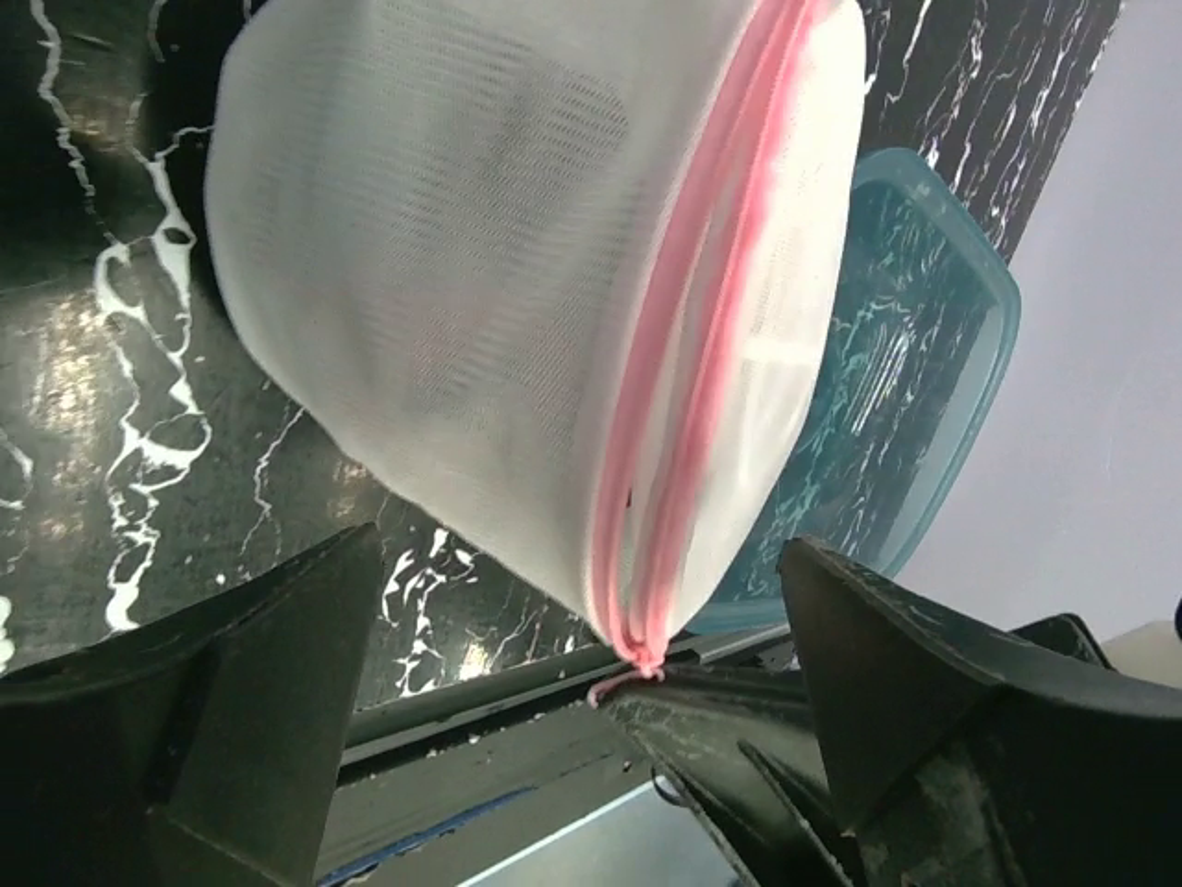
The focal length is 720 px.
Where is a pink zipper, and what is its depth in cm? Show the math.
Pixel: (769, 47)
Endpoints: (640, 316), (732, 338)
Apparent size = √((732 − 640)² + (338 − 316)²) = 95 px
Physical size ≈ 1.7 cm
Depth = focal length × physical size ÷ apparent size = 720 × 1.7 ÷ 95 = 12.9 cm
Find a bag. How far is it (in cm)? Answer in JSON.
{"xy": [527, 235], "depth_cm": 13.7}
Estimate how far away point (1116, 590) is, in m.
0.687
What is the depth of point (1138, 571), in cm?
67.3
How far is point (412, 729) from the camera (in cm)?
36.9
